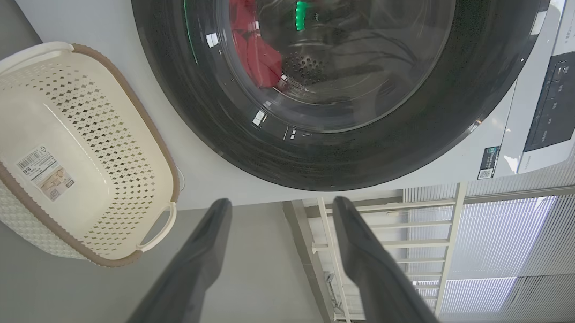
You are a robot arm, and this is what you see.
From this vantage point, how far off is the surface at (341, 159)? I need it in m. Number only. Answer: 0.419
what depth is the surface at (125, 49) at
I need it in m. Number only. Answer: 0.392
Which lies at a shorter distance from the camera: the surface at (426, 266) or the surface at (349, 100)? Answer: surface at (349, 100)
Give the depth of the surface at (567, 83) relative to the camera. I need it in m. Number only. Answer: 0.357
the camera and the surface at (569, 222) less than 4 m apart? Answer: Yes
